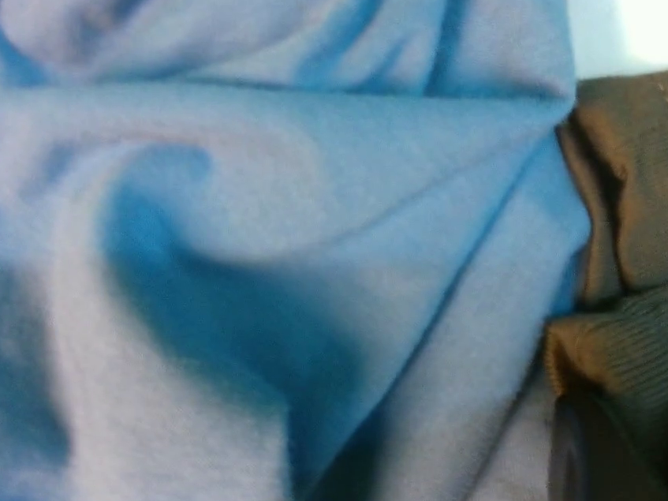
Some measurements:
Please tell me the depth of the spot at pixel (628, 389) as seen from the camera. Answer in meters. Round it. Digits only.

0.11

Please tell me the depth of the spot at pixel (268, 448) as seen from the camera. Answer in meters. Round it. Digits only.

0.10

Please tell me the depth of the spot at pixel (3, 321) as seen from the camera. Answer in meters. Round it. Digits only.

0.10

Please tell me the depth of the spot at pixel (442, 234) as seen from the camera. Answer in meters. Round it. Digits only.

0.11

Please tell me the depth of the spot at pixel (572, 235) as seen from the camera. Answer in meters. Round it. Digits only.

0.12

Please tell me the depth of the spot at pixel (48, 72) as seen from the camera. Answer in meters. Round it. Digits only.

0.10

